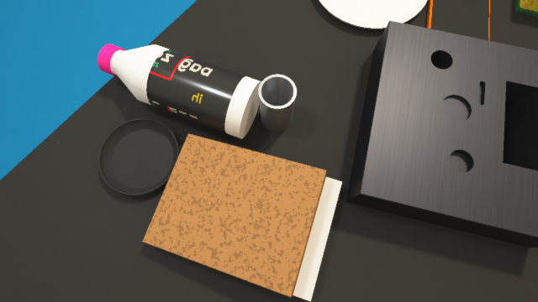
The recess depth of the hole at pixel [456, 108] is 0.4cm.
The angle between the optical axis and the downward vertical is 17 degrees.
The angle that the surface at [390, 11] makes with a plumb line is 90 degrees.
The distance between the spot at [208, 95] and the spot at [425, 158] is 20.2cm.
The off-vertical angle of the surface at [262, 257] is 81 degrees.
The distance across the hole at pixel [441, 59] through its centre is 2.1cm.
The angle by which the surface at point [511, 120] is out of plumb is 0 degrees.
